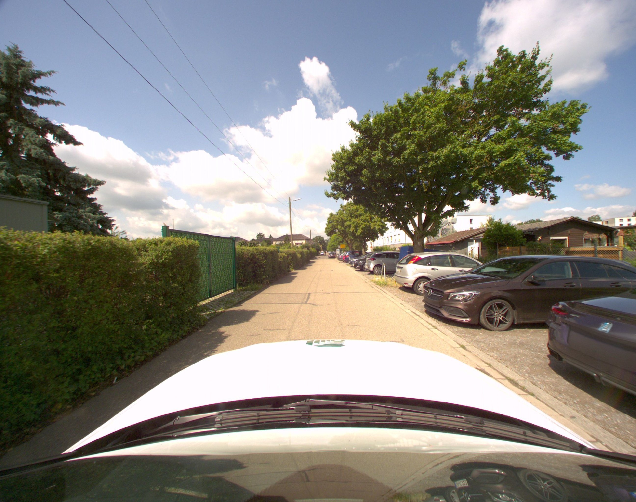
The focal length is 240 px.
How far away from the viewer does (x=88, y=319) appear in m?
2.70

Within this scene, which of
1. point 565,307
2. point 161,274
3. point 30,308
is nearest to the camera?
point 30,308

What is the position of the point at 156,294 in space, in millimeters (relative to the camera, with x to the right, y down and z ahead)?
(-3008, 799, 4323)

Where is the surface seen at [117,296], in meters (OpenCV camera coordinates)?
(-2.72, 0.61, 3.16)

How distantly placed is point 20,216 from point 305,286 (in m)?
8.11

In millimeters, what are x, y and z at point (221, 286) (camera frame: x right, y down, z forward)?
(-3596, 1295, 8444)

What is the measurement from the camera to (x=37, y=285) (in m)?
2.22

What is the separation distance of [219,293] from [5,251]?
6405 millimetres

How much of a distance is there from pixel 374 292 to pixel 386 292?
44 cm

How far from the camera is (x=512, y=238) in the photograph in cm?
1301

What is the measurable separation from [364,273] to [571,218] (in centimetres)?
1137

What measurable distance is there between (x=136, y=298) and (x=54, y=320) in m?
1.02

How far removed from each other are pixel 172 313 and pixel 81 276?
1.81 metres

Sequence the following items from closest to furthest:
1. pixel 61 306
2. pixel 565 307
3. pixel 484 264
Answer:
pixel 61 306 → pixel 565 307 → pixel 484 264

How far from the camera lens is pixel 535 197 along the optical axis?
874 centimetres

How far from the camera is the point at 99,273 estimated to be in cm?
293

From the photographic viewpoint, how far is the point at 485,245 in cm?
1440

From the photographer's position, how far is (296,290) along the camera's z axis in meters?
9.54

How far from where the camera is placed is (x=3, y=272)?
203 cm

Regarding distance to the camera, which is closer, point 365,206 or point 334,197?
point 365,206

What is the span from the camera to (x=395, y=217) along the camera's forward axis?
38.4ft

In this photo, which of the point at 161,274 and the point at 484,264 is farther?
the point at 484,264

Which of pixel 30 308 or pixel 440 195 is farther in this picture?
pixel 440 195
